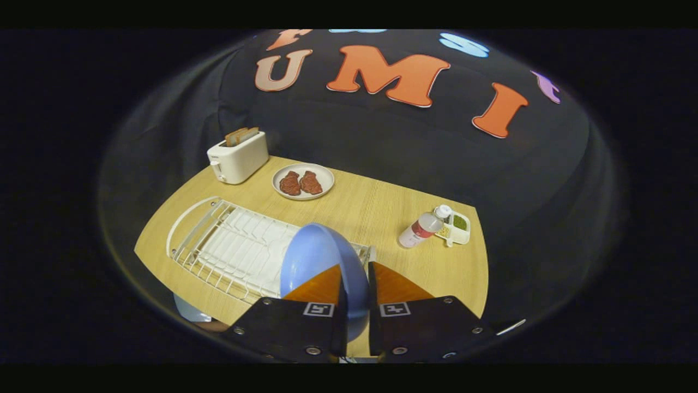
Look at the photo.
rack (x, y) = 218,245
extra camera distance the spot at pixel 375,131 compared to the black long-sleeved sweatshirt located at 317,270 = Not in view
